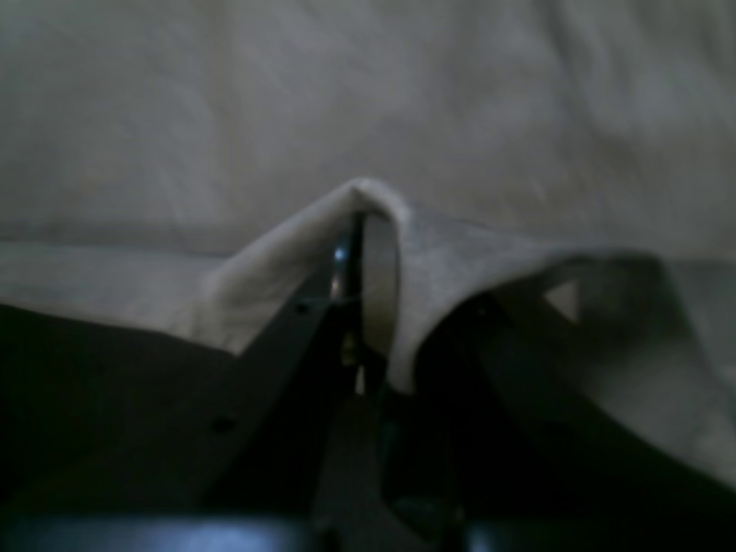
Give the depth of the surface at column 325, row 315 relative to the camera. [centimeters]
8.3
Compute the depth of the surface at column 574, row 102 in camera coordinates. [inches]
5.8
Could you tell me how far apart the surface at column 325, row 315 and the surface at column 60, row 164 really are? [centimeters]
28.3
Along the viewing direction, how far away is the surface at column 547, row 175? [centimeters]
15.2
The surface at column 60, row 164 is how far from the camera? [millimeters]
279
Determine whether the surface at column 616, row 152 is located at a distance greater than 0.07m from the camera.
yes
